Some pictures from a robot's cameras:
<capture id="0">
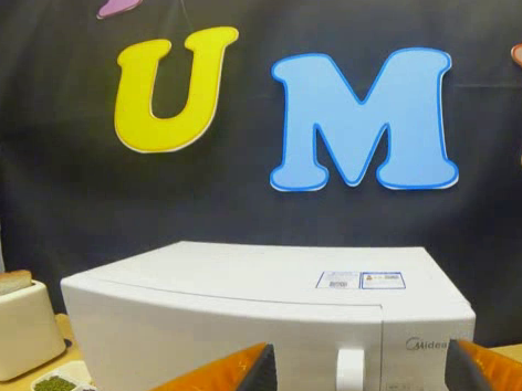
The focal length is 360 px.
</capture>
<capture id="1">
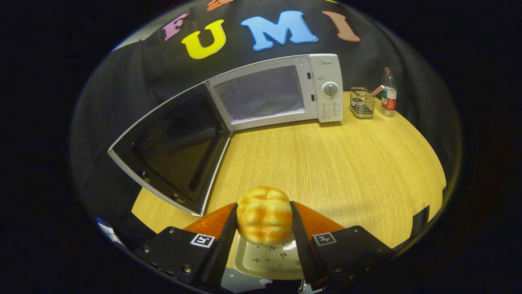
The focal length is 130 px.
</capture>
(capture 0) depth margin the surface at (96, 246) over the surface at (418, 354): 0.57 m
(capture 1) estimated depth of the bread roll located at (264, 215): 0.11 m
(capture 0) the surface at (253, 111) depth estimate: 0.69 m
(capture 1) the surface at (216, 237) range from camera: 0.07 m
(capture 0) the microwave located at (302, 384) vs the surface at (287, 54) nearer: the microwave located at (302, 384)
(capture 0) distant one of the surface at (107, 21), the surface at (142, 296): the surface at (107, 21)
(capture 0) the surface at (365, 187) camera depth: 0.61 m
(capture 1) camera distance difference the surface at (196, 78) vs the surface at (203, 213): 0.39 m
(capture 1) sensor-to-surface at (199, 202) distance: 0.24 m
